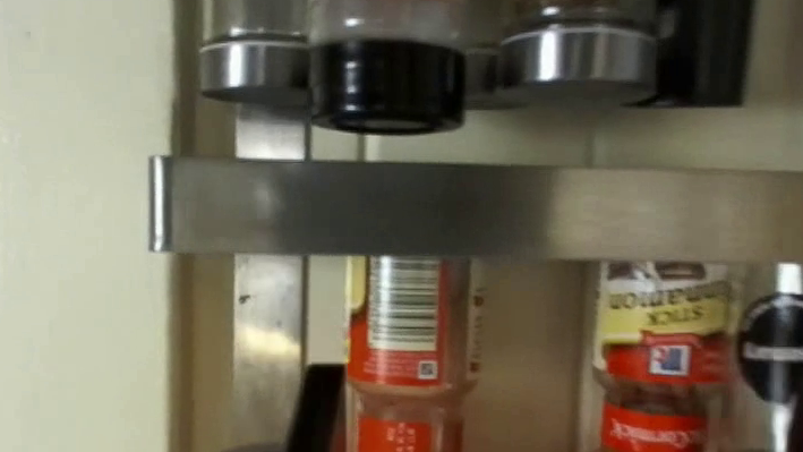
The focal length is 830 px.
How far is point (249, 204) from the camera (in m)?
0.208
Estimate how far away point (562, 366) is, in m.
0.303
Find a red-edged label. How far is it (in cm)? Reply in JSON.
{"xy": [671, 358], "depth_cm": 24.1}
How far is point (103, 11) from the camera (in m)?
0.267
